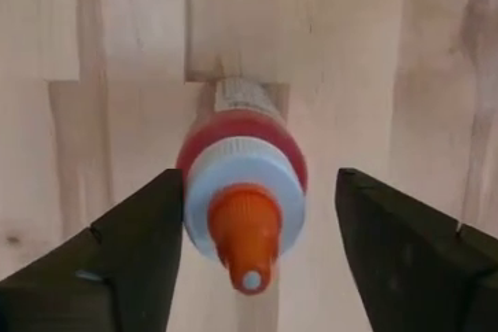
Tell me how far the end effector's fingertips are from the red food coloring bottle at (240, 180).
Around 15mm, I'd say.

